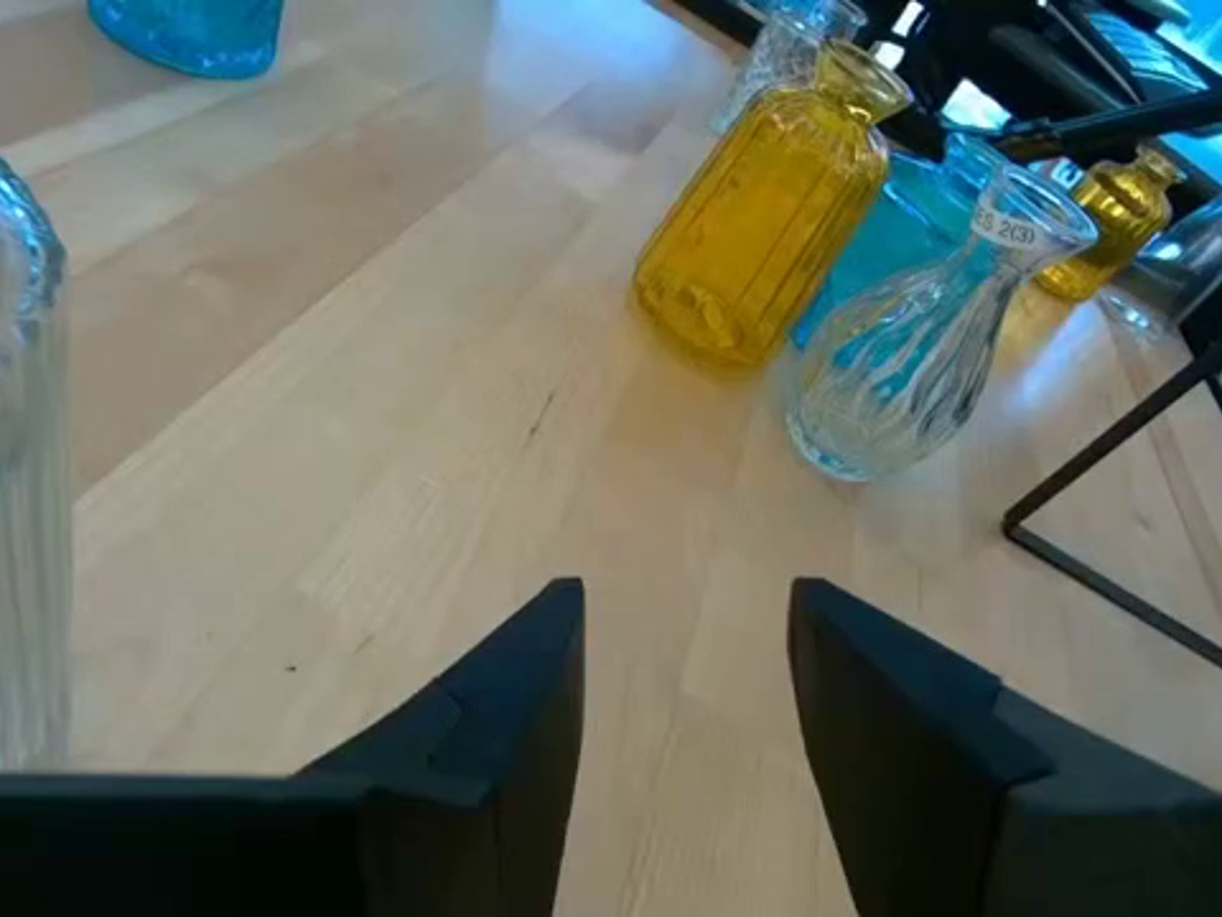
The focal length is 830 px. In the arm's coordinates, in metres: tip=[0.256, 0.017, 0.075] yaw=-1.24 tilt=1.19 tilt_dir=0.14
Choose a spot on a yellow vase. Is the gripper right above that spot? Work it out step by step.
Yellow vase: pixel (767, 212)
Spot straight below the gripper: (471, 841)
Error right in the image ≈ 0.056 m
Error up in the image ≈ 0.194 m
Image right, in the arm's axes = (cos(yaw), sin(yaw)) = (cos(-1.24), sin(-1.24)) = (0.325, -0.946)
Image up, in the arm's axes = (-sin(yaw), cos(yaw)) = (0.946, 0.325)
Move = error right × image right + error up × image up = 0.056 × (0.325, -0.946) + 0.194 × (0.946, 0.325) = (0.202, 0.010) m
New position = tip + move = (0.256, 0.017) + (0.202, 0.010) = (0.458, 0.027) m
Distance to move = √(0.202² + 0.010²) = 0.202 m
Lined up (within 0.02 m)? 0.202 ≥ 0.02, so no
